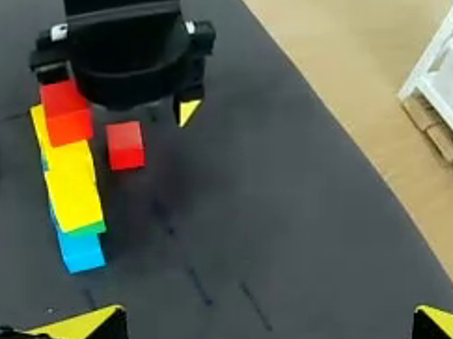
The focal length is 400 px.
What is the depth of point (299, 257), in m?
0.331
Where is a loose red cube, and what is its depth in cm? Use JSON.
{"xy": [125, 144], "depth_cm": 31.7}
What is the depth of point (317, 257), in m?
0.335
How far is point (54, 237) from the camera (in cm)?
28.1
